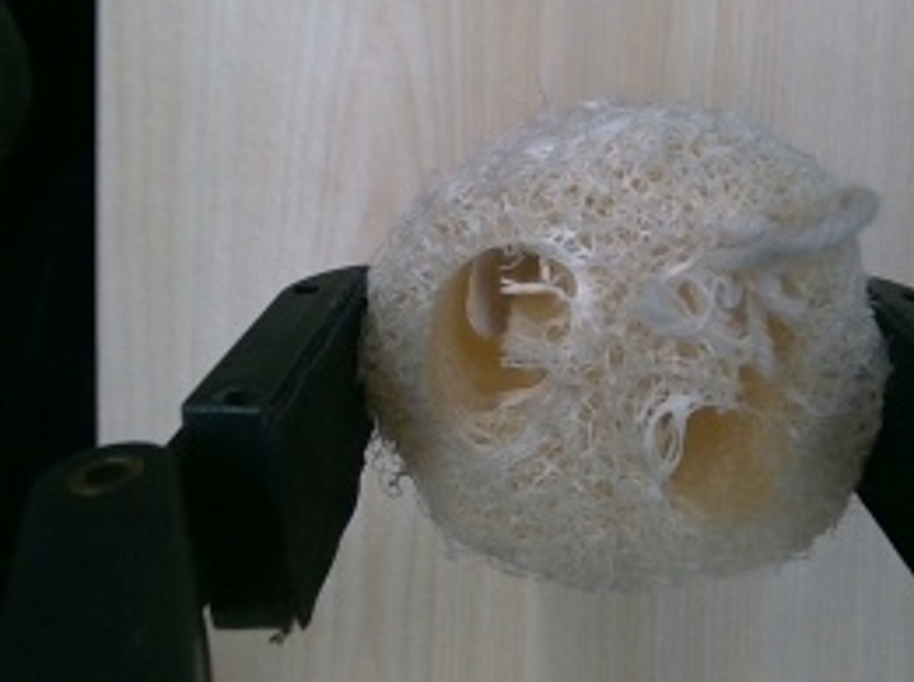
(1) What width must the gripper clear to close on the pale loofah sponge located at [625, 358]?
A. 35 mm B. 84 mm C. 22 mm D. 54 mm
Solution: D
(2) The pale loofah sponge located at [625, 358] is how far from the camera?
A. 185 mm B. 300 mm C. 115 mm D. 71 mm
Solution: D
